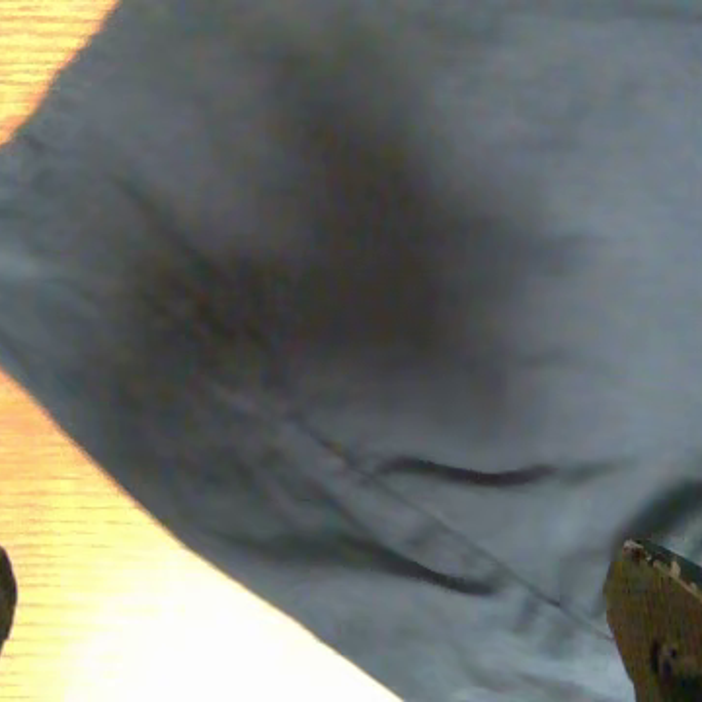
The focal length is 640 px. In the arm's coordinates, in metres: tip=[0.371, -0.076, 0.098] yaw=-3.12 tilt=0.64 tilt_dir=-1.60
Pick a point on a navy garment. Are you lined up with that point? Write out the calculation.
Navy garment: pixel (447, 275)
Spot straight below the gripper: (298, 522)
Gap right in the picture ≈ 0.049 m
Gap up in the picture ≈ 0.080 m
Picture right, in the arm's axes = (cos(yaw), sin(yaw)) = (cos(-3.12), sin(-3.12)) = (-1.000, -0.022)
Picture up, in the arm's axes = (-sin(yaw), cos(yaw)) = (0.022, -1.000)
Move = gap right × picture right + gap up × picture up = 0.049 × (-1.000, -0.022) + 0.080 × (0.022, -1.000) = (-0.047, -0.081) m
Goal = tip + move = (0.371, -0.076) + (-0.047, -0.081) = (0.324, -0.157) m
Length of the move = √((-0.047)² + (-0.081)²) = 0.094 m
Lined up (within 0.02 m)? 0.094 ≥ 0.02, so no
